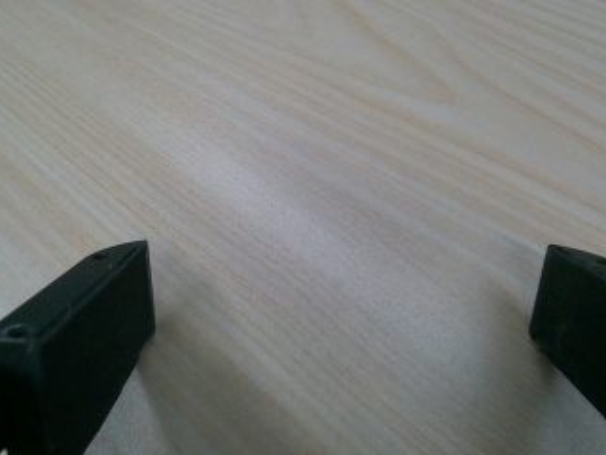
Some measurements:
- If I'm looking through this camera, how far away is pixel column 542, row 308? Use mm. Tell me briefly.
- Approximately 84 millimeters.
- If I'm looking through this camera, how far away is pixel column 445, row 133? Use mm. Tell me briefly.
- Approximately 126 millimeters.
- If I'm looking through this camera, how far away is pixel column 455, row 435? Use mm. Tell me briefly.
- Approximately 89 millimeters.
